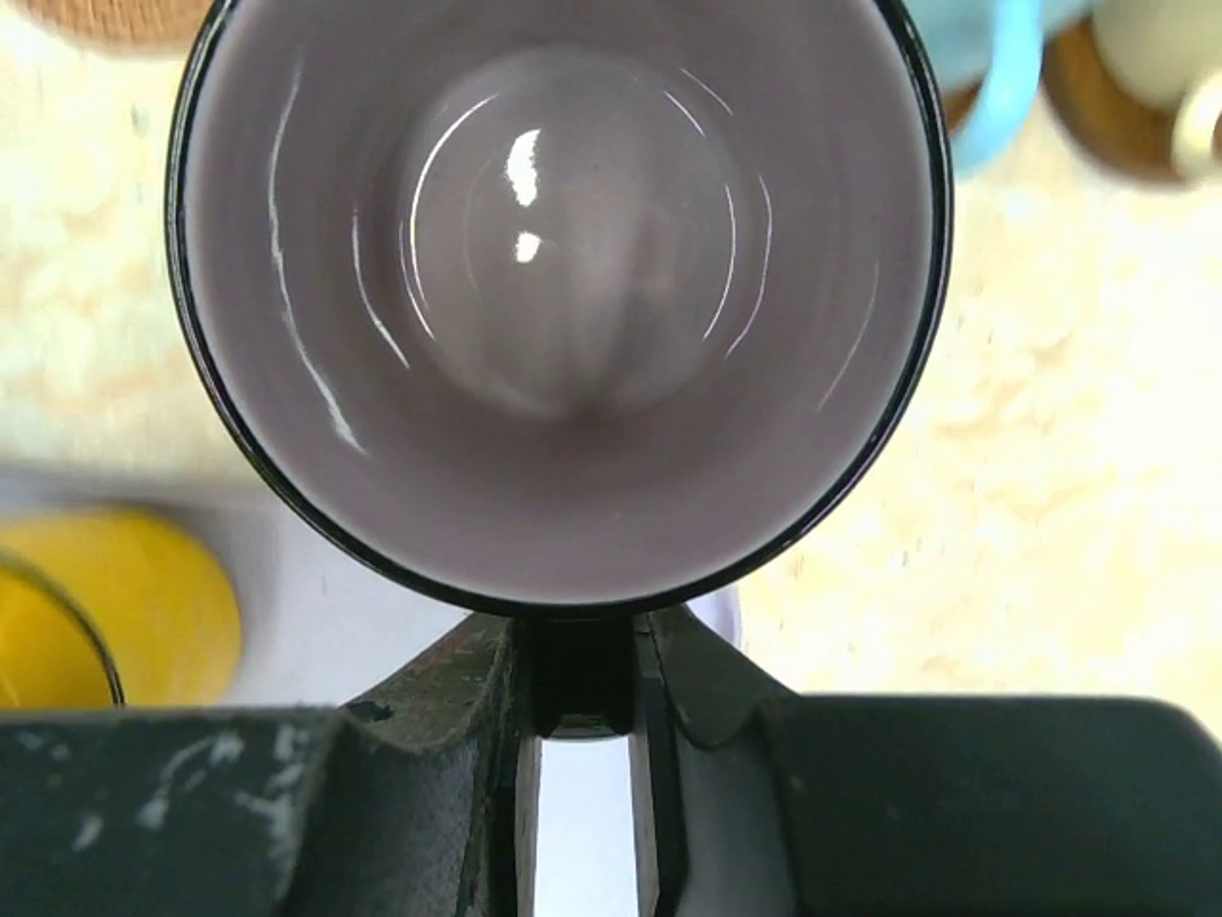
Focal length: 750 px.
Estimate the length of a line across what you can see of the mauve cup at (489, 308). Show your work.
Actual span: about 9.8 cm
Edge pixels: (178, 308), (940, 308)
Span in pixels = 940 - 178 = 762 px
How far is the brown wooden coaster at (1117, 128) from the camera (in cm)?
25.7
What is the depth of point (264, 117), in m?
0.102
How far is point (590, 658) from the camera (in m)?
0.116
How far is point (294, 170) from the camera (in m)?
0.111
